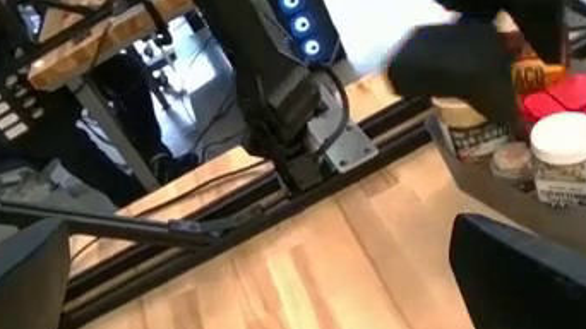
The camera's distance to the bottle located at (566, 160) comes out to 0.44 m.
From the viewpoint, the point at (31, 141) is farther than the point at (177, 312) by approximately 1.09 m.
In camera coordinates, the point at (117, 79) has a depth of 1.83 m.
